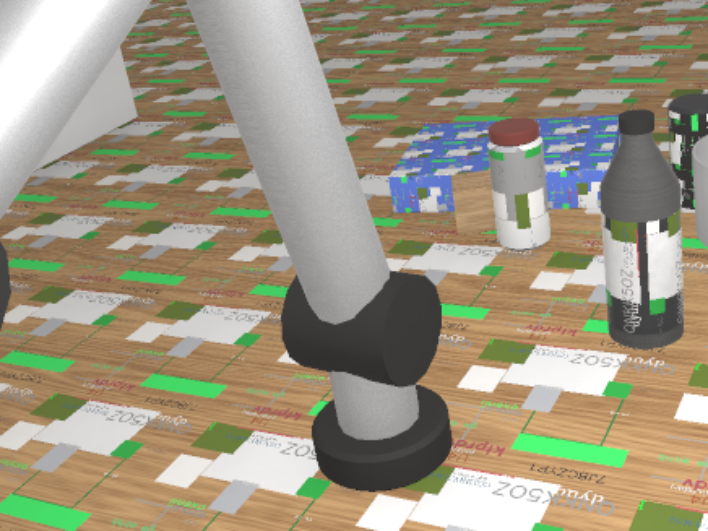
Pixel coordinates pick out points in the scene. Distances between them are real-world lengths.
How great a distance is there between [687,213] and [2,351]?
0.784 m

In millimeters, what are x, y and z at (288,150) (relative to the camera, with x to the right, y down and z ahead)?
(-43, -76, 683)

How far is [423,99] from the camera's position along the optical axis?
1750 millimetres

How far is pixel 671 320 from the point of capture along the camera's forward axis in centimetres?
93.3

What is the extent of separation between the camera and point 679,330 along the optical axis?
0.946 metres

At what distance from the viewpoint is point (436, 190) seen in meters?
1.292

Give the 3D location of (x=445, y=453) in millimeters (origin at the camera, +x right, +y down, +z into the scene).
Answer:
(74, 152, 836)

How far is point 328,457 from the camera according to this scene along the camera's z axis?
0.823 m

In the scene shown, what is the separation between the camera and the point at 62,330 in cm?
117.0

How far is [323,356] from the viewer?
0.795 m

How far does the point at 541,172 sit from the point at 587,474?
0.426 m

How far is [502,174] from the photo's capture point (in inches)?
44.34

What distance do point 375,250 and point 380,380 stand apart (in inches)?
4.00

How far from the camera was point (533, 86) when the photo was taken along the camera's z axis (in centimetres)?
172.1

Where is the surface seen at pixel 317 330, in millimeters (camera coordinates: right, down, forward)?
(-27, 49, 787)
